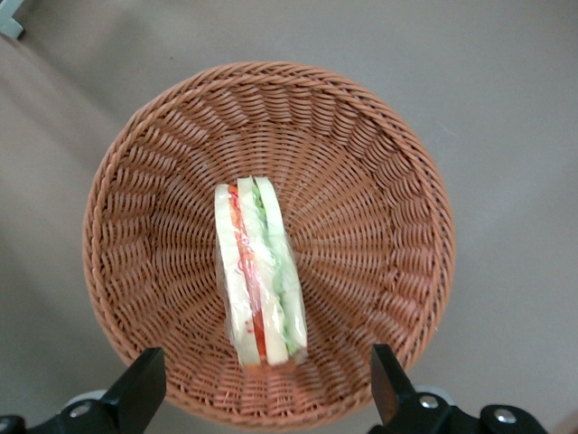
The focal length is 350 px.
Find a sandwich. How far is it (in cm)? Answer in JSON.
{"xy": [259, 273], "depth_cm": 23.7}
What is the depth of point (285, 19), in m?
0.312
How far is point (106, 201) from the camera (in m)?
0.278
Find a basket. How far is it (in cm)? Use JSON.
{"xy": [379, 181], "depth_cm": 30.8}
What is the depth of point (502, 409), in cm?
9.6
